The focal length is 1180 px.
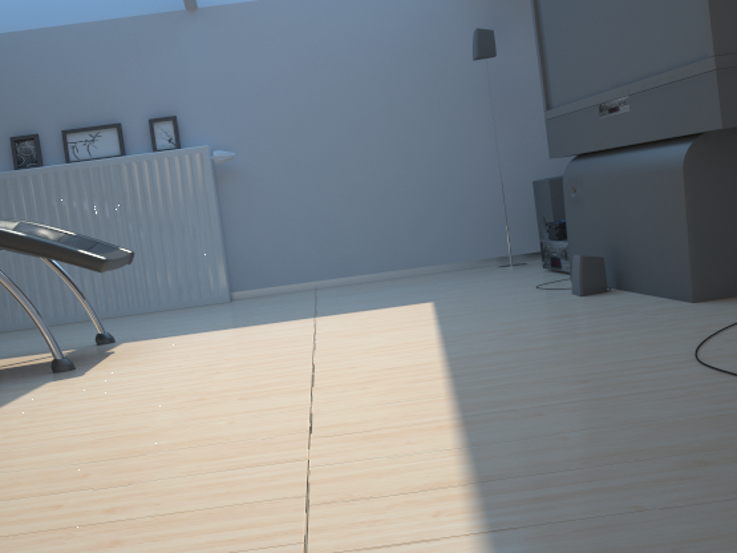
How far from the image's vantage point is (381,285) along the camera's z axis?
5792 mm

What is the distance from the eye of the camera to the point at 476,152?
239 inches

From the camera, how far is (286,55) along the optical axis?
6.01 meters

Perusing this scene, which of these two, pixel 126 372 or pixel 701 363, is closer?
pixel 701 363

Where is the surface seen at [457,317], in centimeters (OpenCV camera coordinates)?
(30, 14, 394)

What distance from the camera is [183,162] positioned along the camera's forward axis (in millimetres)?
5896

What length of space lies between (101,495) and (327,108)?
4262mm

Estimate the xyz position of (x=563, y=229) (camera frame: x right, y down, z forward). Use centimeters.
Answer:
(84, -20, 508)

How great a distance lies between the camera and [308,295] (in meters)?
5.72

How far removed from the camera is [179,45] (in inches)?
236

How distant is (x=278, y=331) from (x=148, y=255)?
1.90 metres

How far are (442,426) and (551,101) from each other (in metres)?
2.89

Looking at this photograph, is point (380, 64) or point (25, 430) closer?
point (25, 430)

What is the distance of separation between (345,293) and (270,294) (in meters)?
0.64

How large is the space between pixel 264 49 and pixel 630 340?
11.7 feet

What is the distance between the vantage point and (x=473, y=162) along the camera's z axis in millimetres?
6085

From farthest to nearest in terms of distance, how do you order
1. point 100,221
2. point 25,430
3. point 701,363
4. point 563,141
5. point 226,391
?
point 100,221 → point 563,141 → point 226,391 → point 25,430 → point 701,363

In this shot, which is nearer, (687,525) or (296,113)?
(687,525)

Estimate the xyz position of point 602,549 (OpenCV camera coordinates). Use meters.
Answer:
(0.27, 0.31, 1.35)

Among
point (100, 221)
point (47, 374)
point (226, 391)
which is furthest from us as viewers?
point (100, 221)

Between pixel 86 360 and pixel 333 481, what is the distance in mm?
2413

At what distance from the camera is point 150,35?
597 centimetres

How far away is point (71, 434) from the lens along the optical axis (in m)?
2.60
